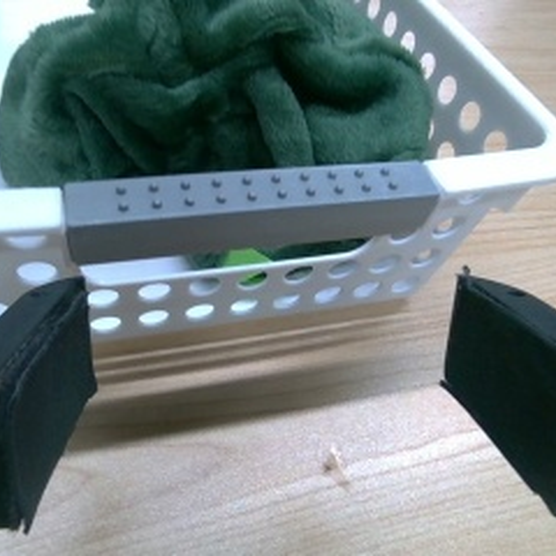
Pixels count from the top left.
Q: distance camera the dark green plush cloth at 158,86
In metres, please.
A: Looks like 0.148 m.
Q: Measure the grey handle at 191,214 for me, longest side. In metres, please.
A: Approximately 0.078 m.
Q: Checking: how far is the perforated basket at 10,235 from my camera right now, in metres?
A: 0.094 m, roughly.
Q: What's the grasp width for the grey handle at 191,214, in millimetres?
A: Best guess: 16 mm.
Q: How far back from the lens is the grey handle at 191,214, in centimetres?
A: The camera is 9.8 cm from the grey handle at 191,214.
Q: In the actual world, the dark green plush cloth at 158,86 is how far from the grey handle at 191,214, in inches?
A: Just about 2.7 in.
